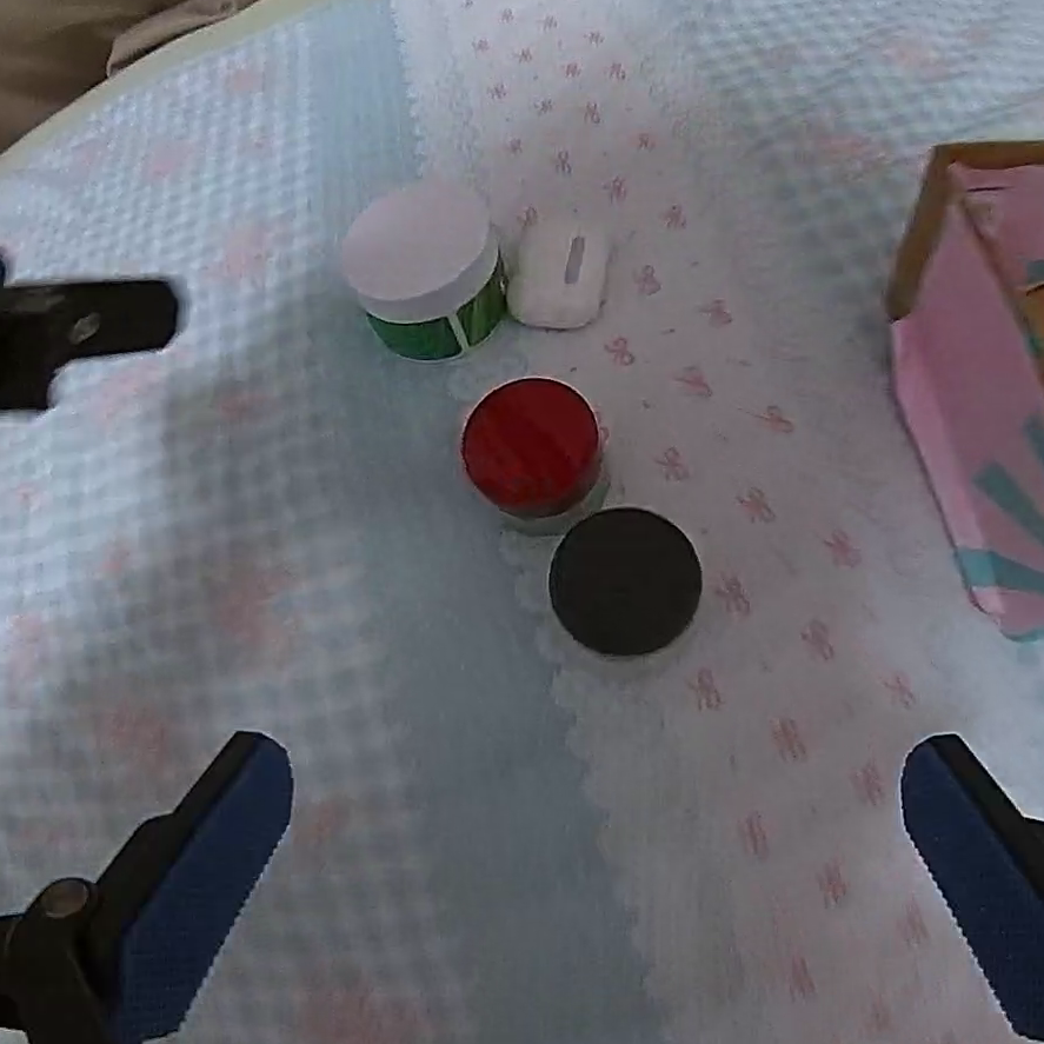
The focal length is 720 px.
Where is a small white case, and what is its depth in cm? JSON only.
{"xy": [559, 278], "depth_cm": 31.4}
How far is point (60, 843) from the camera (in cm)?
26.7
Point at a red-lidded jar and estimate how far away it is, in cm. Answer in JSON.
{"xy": [530, 446], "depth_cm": 26.8}
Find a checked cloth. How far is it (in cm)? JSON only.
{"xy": [310, 676], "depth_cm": 28.4}
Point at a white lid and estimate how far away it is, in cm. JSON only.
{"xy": [421, 270], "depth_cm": 28.1}
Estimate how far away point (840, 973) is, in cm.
22.1
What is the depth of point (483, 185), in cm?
35.1
